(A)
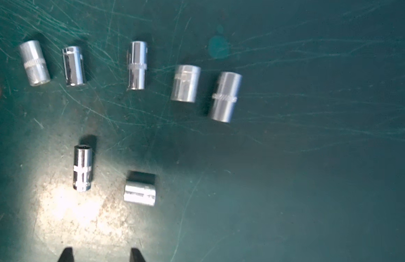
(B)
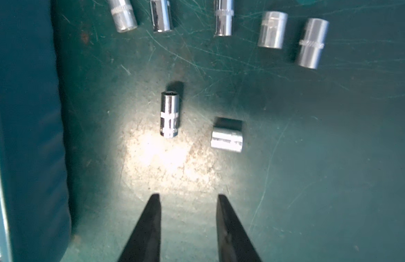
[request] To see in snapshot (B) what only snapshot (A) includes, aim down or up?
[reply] up
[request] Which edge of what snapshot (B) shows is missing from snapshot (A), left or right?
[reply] left
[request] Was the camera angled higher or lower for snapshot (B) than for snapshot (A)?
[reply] lower
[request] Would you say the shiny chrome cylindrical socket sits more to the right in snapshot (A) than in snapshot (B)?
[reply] no
